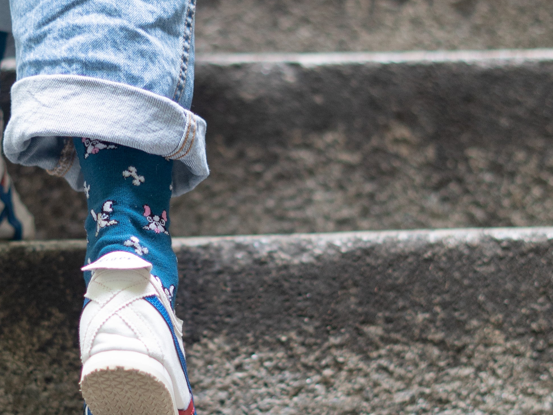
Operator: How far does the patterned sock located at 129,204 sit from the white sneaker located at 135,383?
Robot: roughly 14.7 cm
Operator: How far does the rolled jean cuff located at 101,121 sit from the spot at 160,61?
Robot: roughly 6.4 cm
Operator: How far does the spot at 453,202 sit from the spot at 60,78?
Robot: roughly 54.8 cm
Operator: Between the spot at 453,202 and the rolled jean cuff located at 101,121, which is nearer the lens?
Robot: the rolled jean cuff located at 101,121
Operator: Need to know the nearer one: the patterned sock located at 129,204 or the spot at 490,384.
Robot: the patterned sock located at 129,204
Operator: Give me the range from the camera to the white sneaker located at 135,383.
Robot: roughly 90.8 cm
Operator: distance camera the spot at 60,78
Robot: roughly 91.2 cm
